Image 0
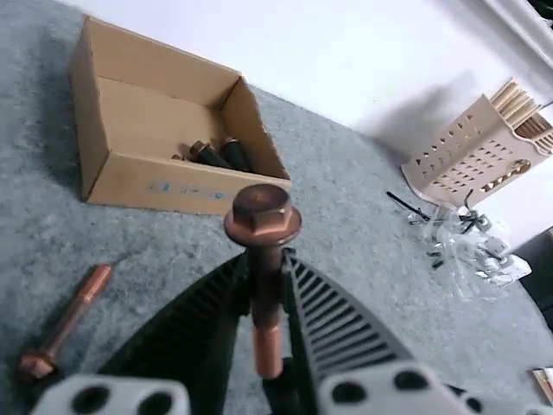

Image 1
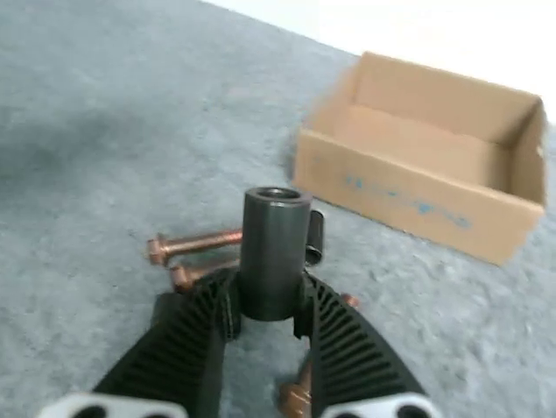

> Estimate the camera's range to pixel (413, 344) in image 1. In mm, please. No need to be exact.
Roughly 210 mm from the viewpoint.
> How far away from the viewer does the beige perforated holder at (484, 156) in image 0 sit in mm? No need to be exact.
That's 569 mm.
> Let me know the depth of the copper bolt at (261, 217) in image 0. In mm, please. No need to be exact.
109 mm or so.
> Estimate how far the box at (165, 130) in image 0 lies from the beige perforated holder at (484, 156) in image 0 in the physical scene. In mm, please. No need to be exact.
Just about 458 mm.
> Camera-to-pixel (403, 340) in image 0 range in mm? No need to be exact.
It's roughly 364 mm from the lens.
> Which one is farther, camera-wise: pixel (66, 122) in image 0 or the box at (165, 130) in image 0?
Farther: the box at (165, 130) in image 0
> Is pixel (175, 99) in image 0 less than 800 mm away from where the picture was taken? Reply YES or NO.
YES
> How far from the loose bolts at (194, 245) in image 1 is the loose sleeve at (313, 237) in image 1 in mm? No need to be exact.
72 mm or so.
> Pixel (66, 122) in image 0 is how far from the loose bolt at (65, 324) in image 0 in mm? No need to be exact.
My estimate is 162 mm.
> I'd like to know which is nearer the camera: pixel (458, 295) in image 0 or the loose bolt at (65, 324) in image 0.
That's the loose bolt at (65, 324) in image 0.
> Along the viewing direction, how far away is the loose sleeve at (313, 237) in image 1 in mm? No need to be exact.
About 240 mm.
